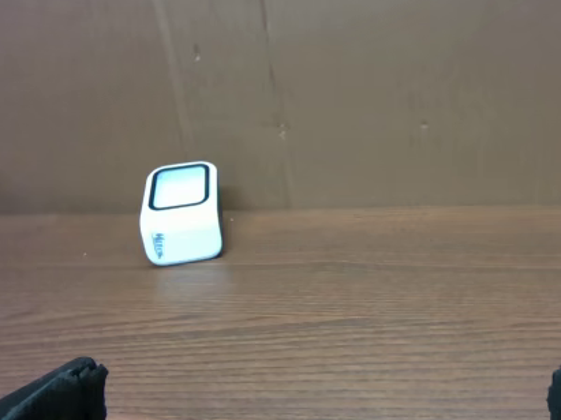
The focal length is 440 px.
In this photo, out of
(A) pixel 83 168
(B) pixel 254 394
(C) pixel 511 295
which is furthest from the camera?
(A) pixel 83 168

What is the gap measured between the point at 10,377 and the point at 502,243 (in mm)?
505

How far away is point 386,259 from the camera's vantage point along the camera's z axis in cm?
49.1

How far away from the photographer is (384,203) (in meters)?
0.62

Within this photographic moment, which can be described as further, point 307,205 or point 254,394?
point 307,205

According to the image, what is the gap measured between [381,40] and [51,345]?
48.6 cm

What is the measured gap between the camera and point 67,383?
0.09 m

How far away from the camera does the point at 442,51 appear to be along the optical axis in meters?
0.52

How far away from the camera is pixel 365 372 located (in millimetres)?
340

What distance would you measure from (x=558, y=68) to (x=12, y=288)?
2.281ft

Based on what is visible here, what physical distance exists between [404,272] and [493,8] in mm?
323

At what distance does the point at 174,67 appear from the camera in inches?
24.67

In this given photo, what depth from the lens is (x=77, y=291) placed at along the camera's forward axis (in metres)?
0.53

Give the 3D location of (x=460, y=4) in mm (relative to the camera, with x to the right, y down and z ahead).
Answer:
(211, -241, 497)

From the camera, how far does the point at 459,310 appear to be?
1.280ft

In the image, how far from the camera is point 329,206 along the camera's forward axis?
64.9 cm

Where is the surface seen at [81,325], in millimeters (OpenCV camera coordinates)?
(-195, 115, 464)

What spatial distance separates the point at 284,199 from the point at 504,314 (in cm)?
36.7

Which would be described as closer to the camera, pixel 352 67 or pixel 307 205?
pixel 352 67

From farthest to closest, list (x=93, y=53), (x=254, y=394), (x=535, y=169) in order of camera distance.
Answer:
1. (x=93, y=53)
2. (x=535, y=169)
3. (x=254, y=394)

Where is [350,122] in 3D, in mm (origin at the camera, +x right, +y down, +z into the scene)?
(95, -118, 590)

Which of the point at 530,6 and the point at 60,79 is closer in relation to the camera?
the point at 530,6

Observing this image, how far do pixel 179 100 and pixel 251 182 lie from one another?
0.15 meters
